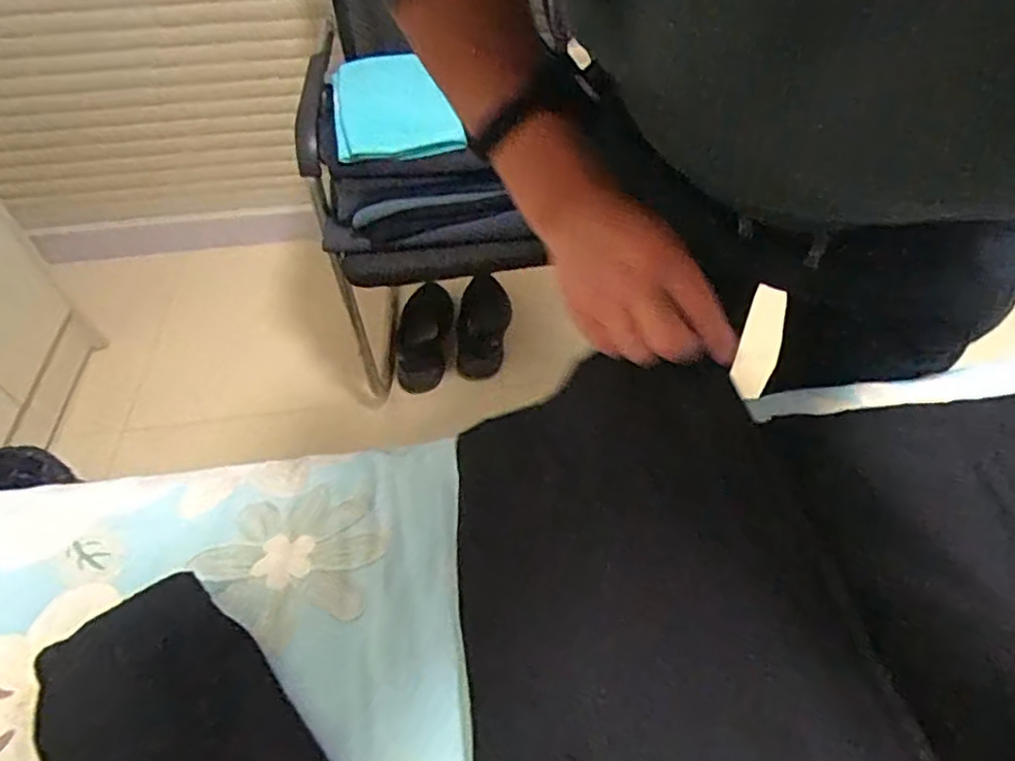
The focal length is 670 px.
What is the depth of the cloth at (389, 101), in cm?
105.7
